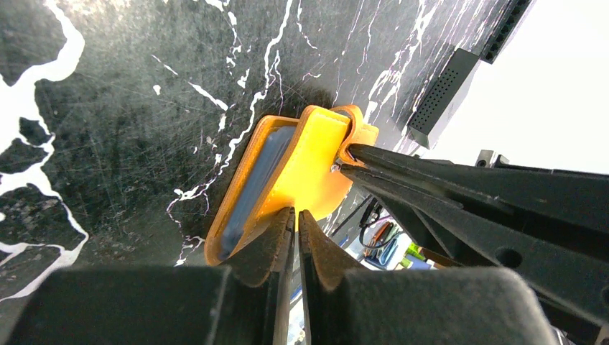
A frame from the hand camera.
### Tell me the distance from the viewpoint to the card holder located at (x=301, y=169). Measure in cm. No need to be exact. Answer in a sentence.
The estimated depth of the card holder located at (x=301, y=169) from the camera is 13cm.

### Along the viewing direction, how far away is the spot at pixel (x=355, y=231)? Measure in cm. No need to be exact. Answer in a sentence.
In camera coordinates, the spot at pixel (x=355, y=231) has a depth of 53cm.

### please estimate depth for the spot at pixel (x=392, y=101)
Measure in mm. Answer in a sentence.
The camera sees the spot at pixel (x=392, y=101) at a depth of 250mm.

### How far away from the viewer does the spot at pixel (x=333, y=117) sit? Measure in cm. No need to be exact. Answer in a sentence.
The distance between the lens and the spot at pixel (x=333, y=117) is 13cm.

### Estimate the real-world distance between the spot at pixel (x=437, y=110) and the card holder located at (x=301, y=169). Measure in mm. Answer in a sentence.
The segment joining the spot at pixel (x=437, y=110) and the card holder located at (x=301, y=169) has a length of 276mm.

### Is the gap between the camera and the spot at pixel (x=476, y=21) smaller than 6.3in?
No

